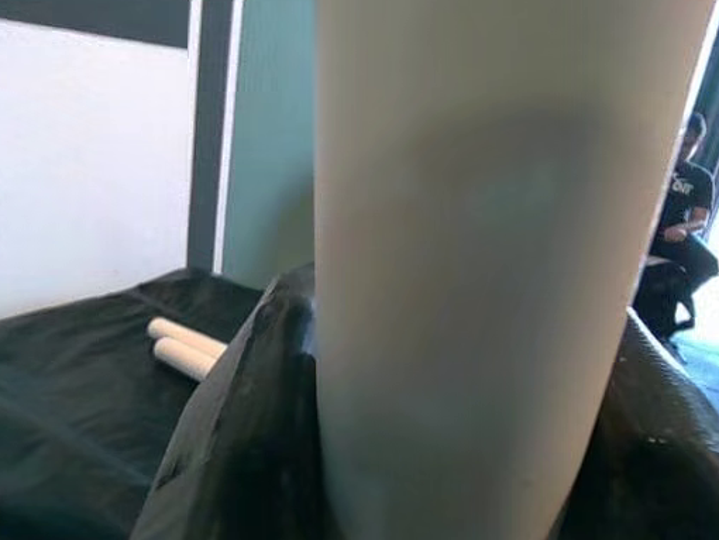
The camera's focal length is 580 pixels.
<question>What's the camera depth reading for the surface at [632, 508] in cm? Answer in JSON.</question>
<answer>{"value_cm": 6}</answer>
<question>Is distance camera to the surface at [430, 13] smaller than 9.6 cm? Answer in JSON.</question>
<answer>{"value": true}</answer>
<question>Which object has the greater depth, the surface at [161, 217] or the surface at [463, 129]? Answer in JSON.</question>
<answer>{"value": "surface at [161, 217]"}</answer>
